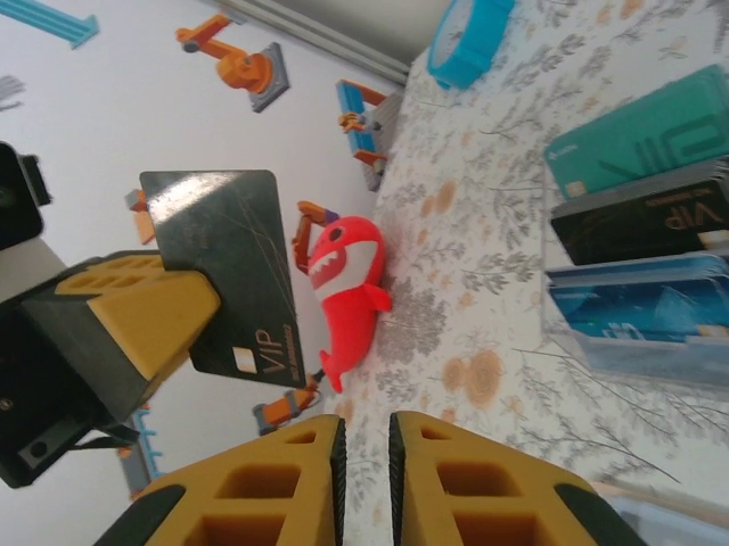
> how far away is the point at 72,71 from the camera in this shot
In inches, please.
Depth: 25.6 in.
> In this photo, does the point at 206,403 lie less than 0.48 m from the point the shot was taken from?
no
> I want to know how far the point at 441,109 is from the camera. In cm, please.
I'd estimate 57.7 cm.
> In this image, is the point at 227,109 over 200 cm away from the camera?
no
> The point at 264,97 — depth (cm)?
74.7 cm from the camera.
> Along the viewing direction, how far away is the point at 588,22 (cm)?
Depth: 35.2 cm.
